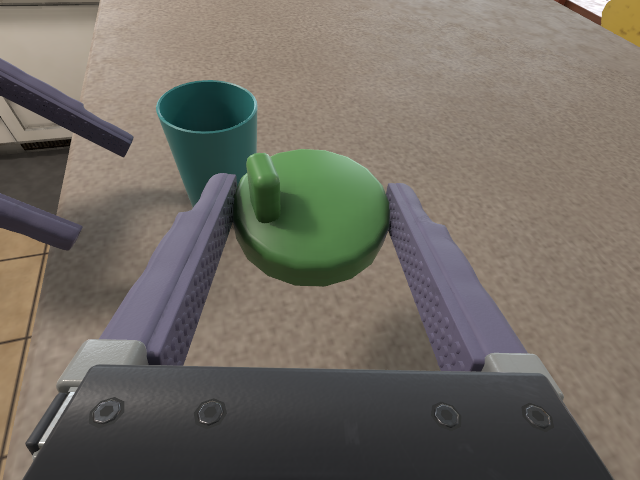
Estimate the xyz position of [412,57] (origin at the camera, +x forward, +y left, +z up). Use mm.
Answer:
(525, -135, 267)

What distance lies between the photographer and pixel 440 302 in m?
0.100

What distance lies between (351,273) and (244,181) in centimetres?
6.2

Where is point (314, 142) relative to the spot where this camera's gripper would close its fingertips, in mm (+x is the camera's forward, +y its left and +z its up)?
(208, 2, 81)

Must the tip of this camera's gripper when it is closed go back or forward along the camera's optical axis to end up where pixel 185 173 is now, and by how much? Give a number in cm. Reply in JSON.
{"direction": "forward", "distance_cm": 9.0}

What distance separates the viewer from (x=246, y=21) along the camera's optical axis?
0.558 m

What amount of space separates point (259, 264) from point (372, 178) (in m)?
0.065

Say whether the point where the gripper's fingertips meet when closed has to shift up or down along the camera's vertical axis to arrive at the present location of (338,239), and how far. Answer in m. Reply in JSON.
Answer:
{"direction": "down", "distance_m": 0.021}

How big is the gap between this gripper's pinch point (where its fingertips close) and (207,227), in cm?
6.0

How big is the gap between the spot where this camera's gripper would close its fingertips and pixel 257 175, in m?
0.044

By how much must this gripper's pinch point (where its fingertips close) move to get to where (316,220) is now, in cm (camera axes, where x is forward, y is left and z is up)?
(-2.3, -0.2, -1.3)

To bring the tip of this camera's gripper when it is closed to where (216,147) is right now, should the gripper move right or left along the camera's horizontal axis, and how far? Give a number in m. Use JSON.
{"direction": "left", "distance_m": 0.063}

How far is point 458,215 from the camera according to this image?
1.064 ft

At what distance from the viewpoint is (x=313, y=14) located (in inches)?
23.57

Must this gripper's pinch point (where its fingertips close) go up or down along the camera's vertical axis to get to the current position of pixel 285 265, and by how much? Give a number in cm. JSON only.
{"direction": "down", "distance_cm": 3.1}

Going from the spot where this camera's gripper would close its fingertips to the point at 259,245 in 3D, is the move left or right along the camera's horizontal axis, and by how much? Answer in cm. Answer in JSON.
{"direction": "left", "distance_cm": 2.0}

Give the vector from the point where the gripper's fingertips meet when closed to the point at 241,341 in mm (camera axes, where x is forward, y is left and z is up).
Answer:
(67, 47, -87)

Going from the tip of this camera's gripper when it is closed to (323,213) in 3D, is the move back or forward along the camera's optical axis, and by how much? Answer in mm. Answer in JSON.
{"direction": "back", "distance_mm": 21}

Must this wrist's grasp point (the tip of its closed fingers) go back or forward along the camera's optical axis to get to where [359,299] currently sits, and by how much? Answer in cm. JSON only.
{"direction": "forward", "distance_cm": 9.4}

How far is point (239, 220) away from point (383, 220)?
6.0 centimetres
